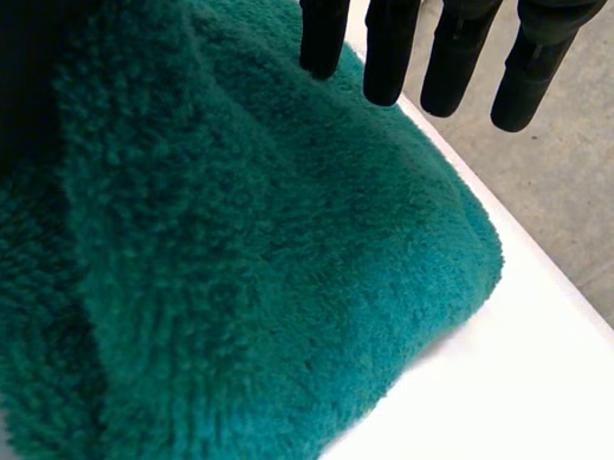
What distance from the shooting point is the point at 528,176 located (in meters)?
0.70

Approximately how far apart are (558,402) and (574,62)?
61.7 centimetres

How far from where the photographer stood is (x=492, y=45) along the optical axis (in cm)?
78.1

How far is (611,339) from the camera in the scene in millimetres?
510

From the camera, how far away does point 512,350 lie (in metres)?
0.25

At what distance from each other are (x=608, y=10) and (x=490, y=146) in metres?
0.24

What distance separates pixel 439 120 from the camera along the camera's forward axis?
824 millimetres

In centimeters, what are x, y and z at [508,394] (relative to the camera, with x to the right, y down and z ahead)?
(9.1, 7.4, 20.6)

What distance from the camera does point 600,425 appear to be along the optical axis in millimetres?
262

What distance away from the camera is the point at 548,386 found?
249mm

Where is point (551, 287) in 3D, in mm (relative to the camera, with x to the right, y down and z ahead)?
(253, 60, 476)

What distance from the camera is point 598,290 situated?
613 mm

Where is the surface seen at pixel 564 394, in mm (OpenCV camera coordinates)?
(145, 93, 257)

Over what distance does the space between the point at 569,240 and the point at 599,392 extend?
389mm

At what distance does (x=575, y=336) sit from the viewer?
0.39 metres
